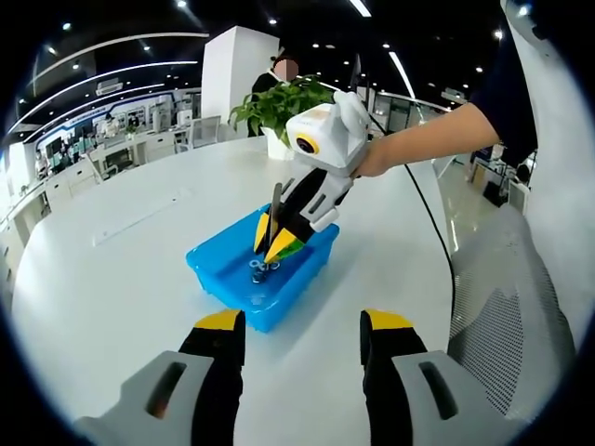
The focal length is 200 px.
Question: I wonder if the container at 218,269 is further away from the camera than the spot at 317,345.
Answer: yes

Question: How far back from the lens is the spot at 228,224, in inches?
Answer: about 13.5 in

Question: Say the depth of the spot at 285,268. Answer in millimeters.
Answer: about 262 mm

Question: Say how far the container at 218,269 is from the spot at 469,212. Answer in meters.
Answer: about 3.695 m

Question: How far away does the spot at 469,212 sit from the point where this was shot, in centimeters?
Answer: about 241.8 cm

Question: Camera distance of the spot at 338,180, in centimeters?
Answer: about 20.5 cm

